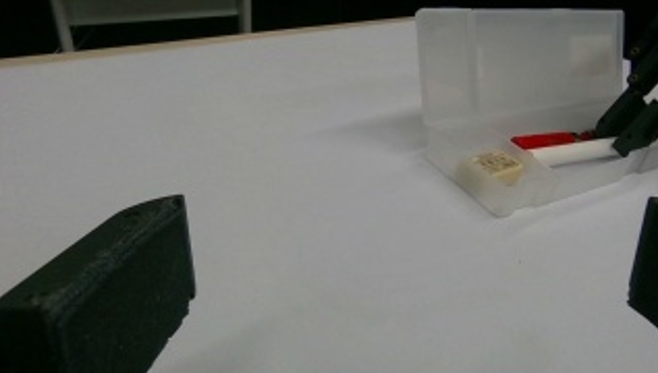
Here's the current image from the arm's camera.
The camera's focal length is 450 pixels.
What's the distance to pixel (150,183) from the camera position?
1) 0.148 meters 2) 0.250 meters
2
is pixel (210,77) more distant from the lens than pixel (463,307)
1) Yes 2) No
1
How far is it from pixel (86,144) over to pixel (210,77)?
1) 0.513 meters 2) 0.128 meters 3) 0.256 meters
2
